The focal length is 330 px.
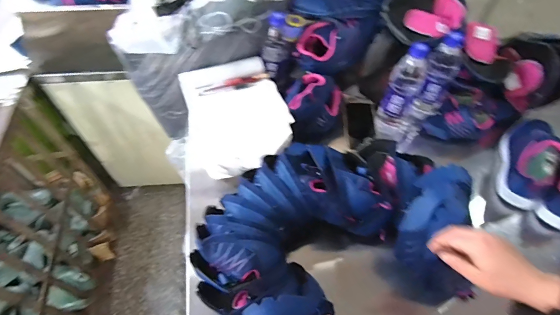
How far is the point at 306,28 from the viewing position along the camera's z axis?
0.776 meters

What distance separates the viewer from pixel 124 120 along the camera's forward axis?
3.884 feet

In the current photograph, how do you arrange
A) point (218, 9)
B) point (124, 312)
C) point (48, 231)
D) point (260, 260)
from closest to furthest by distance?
point (260, 260) → point (218, 9) → point (48, 231) → point (124, 312)

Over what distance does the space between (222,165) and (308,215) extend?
0.656 feet

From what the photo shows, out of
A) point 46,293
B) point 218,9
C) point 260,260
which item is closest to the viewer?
point 260,260

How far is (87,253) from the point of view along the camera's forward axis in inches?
44.78

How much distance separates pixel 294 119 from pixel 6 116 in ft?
2.419

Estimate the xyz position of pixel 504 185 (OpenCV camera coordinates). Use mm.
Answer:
(475, 61, 705)

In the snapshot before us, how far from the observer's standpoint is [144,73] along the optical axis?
0.803 metres

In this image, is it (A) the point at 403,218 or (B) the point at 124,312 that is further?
(B) the point at 124,312

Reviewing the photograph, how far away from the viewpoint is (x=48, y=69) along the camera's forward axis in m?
0.998

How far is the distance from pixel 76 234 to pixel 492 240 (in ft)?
4.053

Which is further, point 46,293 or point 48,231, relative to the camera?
point 48,231

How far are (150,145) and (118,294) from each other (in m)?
0.634

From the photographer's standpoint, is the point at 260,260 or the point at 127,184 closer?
the point at 260,260

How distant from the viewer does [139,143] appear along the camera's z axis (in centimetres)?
127.1

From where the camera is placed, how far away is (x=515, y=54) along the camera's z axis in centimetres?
81.2

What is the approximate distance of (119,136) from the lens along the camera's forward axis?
1.238m

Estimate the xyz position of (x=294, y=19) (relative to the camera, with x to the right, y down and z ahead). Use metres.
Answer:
(0.033, -0.313, 0.757)

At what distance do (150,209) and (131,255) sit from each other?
0.714 ft

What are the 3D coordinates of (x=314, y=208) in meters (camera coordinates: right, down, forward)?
(0.063, 0.094, 0.600)

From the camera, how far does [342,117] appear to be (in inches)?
32.89

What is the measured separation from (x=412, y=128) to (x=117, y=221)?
4.204 feet
